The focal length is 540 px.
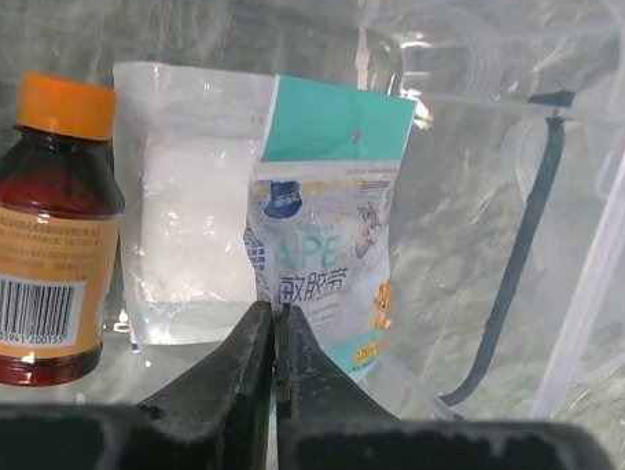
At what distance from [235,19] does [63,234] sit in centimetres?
10.4

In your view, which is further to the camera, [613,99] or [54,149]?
[613,99]

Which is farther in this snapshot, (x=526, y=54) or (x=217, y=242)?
(x=526, y=54)

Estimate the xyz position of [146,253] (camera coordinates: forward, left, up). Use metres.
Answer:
(0.213, 0.066, -0.007)

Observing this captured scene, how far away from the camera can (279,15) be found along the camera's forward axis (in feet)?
0.698

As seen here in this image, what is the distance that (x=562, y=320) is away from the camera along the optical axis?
311mm

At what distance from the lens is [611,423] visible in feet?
1.162

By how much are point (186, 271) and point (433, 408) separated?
16.5 centimetres

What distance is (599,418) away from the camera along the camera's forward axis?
1.144 ft

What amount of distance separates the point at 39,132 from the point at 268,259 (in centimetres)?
8.3

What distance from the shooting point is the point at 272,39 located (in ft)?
0.703

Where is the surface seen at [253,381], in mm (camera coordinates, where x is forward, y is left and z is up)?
(89, 10, -24)

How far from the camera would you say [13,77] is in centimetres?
18.7

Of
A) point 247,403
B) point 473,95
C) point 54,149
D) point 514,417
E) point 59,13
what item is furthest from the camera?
point 514,417

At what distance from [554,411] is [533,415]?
0.043 feet

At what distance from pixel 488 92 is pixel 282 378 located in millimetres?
204

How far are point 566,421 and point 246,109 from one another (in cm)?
27.9

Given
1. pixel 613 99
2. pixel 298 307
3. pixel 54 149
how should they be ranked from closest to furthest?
pixel 298 307 < pixel 54 149 < pixel 613 99

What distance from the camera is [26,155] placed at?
0.531 ft

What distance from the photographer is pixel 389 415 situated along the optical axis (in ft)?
0.257

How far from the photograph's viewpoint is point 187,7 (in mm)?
201

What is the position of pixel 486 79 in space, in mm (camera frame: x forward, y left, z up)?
(252, -81, 72)

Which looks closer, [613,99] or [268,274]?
[268,274]
